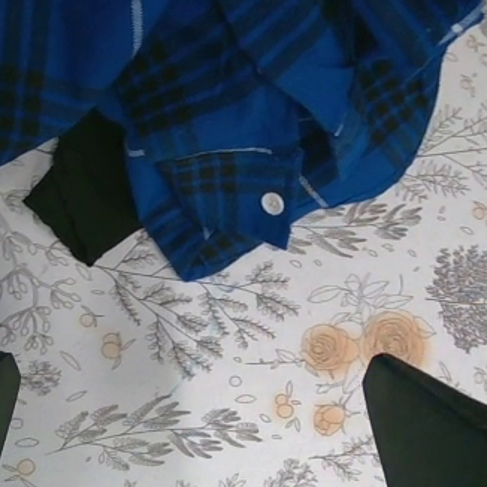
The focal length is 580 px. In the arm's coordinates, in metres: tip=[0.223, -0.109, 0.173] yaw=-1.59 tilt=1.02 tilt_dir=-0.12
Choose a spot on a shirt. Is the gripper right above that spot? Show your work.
Shirt: at (265, 60)
Spot straight below the gripper: (143, 370)
Error right in the picture ≈ 0.036 m
Error up in the picture ≈ 0.117 m
Picture right, in the arm's axes = (cos(yaw), sin(yaw)) = (cos(-1.59), sin(-1.59)) = (-0.019, -1.000)
Picture up, in the arm's axes = (-sin(yaw), cos(yaw)) = (1.000, -0.019)
Move = error right × picture right + error up × picture up = 0.036 × (-0.019, -1.000) + 0.117 × (1.000, -0.019) = (0.116, -0.038) m
Target = tip + move = (0.223, -0.109) + (0.116, -0.038) = (0.339, -0.147) m
Length of the move = √(0.116² + (-0.038)²) = 0.122 m
Lined up (within 0.02 m)? 0.122 ≥ 0.02, so no
